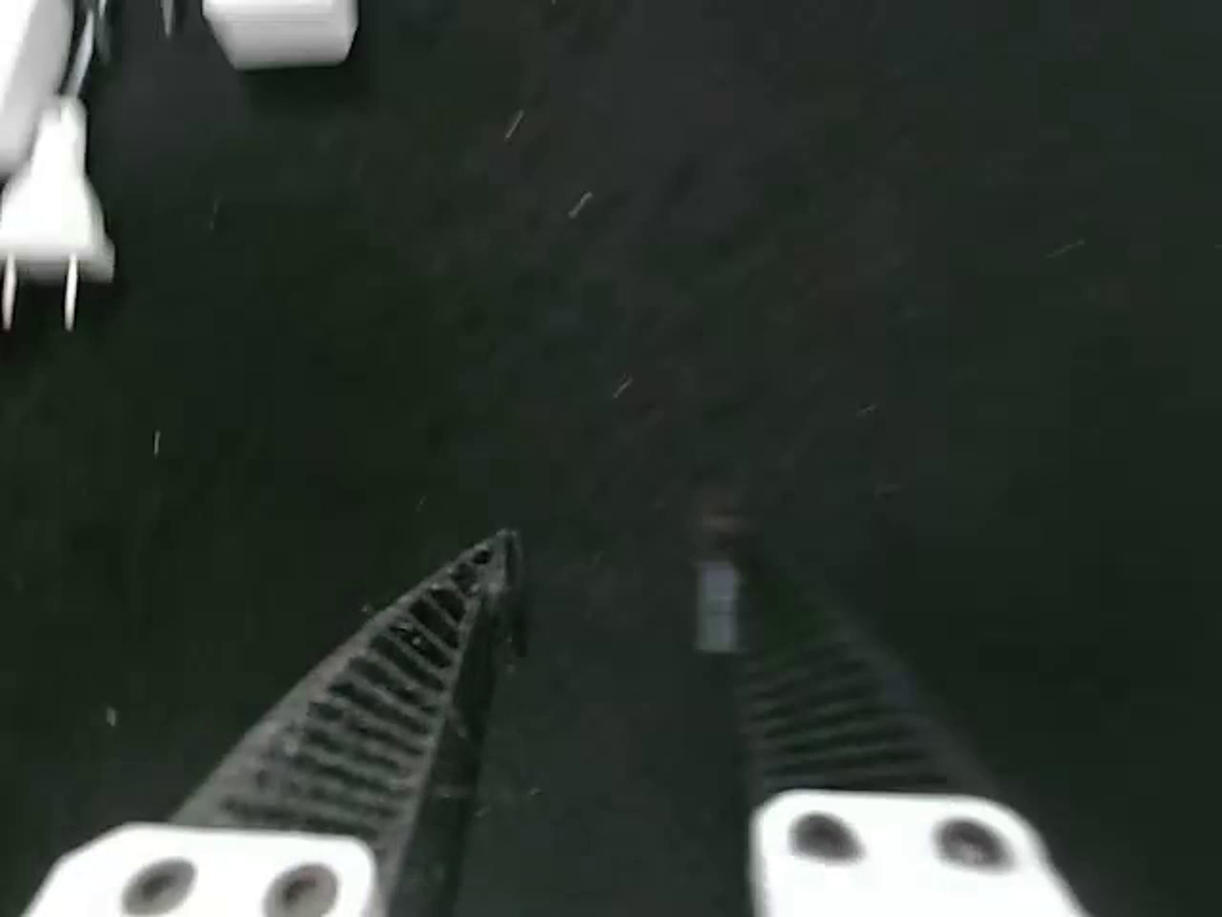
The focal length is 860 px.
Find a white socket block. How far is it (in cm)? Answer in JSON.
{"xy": [260, 33], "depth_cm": 20.1}
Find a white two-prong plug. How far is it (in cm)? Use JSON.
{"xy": [52, 234], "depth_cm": 19.1}
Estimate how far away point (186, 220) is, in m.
0.202
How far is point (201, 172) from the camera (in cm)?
20.4
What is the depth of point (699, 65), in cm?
21.8
